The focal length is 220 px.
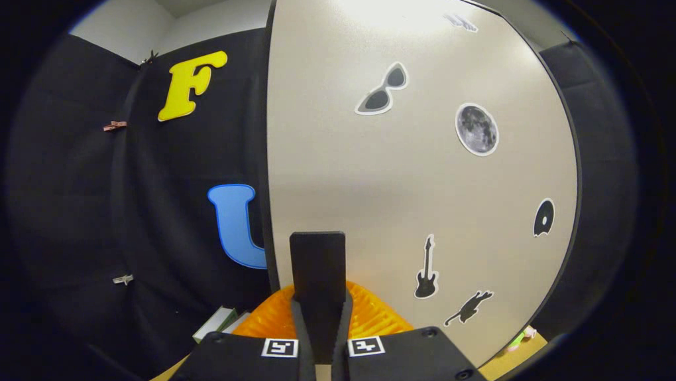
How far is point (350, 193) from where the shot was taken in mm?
129

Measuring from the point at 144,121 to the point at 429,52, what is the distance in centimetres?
86.2

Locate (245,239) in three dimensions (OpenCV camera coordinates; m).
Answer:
(-0.269, 0.168, 0.568)

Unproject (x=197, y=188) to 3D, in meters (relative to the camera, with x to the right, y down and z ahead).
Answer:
(-0.419, -0.003, 0.539)

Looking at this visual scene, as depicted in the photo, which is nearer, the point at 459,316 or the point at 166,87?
the point at 459,316

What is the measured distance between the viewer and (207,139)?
53.5 cm

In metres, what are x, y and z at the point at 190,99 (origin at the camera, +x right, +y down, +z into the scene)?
(-0.480, -0.339, 0.516)

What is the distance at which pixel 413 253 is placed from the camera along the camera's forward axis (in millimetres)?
129

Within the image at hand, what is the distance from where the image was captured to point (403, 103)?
0.405 ft

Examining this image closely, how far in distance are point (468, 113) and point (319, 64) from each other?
11.2 centimetres

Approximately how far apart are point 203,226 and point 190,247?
10.2 centimetres

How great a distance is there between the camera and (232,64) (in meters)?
0.535

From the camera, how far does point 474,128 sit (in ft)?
0.399

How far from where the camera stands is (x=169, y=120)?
19.99 inches

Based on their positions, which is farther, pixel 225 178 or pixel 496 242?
pixel 225 178

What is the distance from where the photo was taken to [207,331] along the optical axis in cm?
28.0

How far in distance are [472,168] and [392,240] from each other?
0.254ft

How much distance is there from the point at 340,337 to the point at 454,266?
0.104m

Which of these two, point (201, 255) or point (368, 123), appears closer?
point (368, 123)

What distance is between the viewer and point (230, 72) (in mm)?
535

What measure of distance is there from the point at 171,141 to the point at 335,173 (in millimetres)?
678
